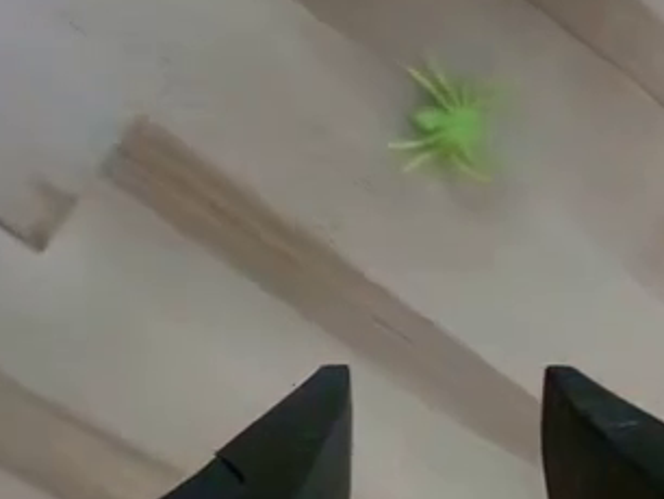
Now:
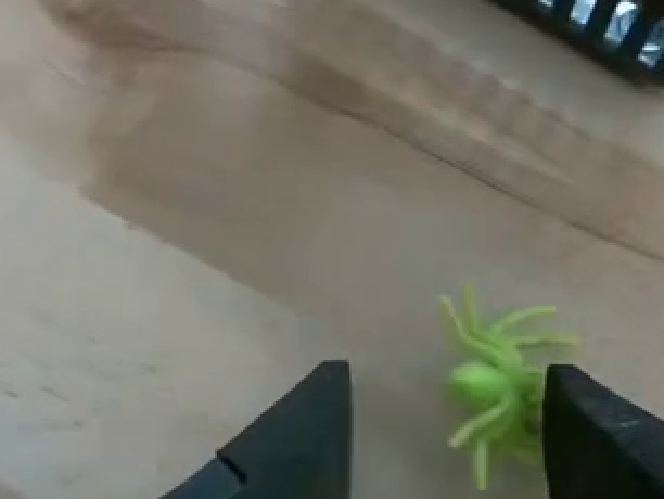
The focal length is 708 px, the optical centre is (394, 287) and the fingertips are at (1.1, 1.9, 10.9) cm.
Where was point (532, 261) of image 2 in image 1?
[520, 43]
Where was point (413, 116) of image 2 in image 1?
out of view
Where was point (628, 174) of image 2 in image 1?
out of view
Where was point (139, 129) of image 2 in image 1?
out of view
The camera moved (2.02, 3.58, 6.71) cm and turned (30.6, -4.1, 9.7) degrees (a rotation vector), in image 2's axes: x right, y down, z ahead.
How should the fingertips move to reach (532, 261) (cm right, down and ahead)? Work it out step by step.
Same point in image 1: (520, 43)
Lens distortion: small
Corrected for the turn = (520, 43) rotated by (-30.6, 4.1, -9.7) degrees = (557, 408)
Disparity in y = 408 - 261 = 147 px
Pixels from centre = 408 - 287 = 121 px
Depth = (focal length * move down - pixels from centre * move ahead) / disparity = (708 * 3.58 - 121 * 6.71) / 147 = (2534.64 - 811.91) / 147 = 1722.73 / 147 = 11.7 cm
Right of the camera = (x - centre x) * depth / focal length = (532 - 394) * 11.7 / 708 = 2.3 cm
Down from the camera = (y - centre y) * depth / focal length = (261 - 287) * 11.7 / 708 = -0.4 cm
Offset = (right, down, depth) - fingertips = (2.3, -0.4, 11.7) - (1.1, 1.9, 10.9) = (1.2, -2.3, 0.8) cm
If I closed now, would that point be between the fingertips? no
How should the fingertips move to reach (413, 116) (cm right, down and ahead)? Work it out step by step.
Same point in image 1: out of view, so can't triangulate
Depth by eye: about 12.7 cm
Right of the camera = (x - centre x) * depth / focal length = (413 - 394) * 12.7 / 708 = 0.3 cm
Down from the camera = (y - centre y) * depth / focal length = (116 - 287) * 12.7 / 708 = -3.1 cm
Offset = (right, down, depth) - fingertips = (0.3, -3.1, 12.7) - (1.1, 1.9, 10.9) = (-0.8, -5.0, 1.8) cm
If I closed now, would that point be between the fingertips? no
